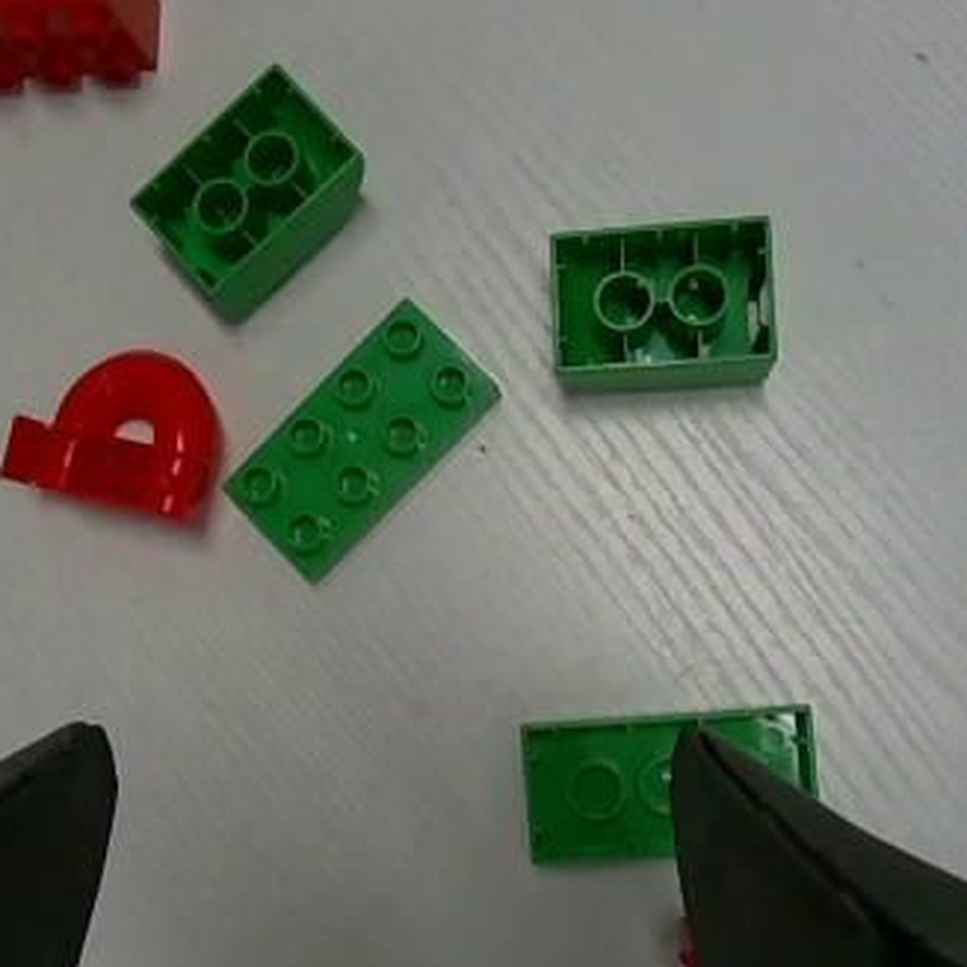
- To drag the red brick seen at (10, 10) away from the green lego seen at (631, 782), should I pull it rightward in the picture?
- No.
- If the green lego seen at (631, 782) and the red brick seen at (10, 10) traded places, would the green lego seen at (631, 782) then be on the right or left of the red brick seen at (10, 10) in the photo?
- Left.
